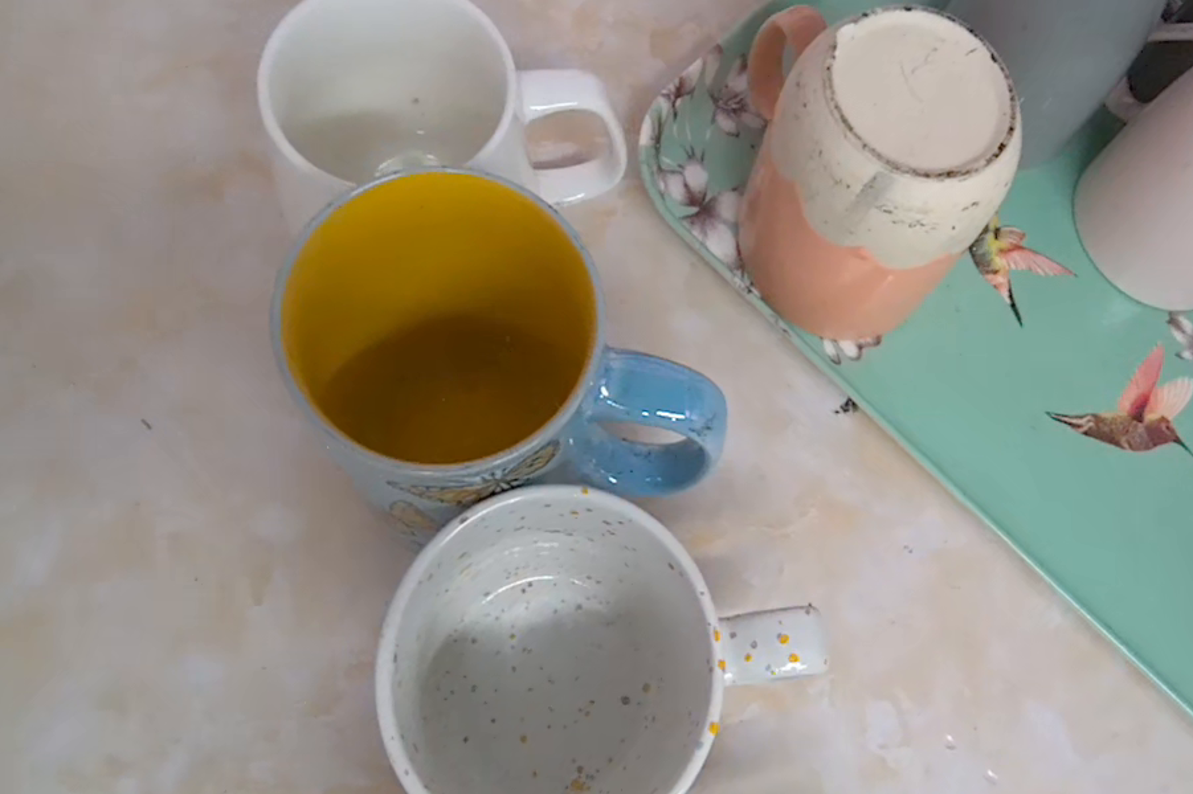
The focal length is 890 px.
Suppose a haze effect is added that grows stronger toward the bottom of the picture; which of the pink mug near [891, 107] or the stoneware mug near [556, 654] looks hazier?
the stoneware mug
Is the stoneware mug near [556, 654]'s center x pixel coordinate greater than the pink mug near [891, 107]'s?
no
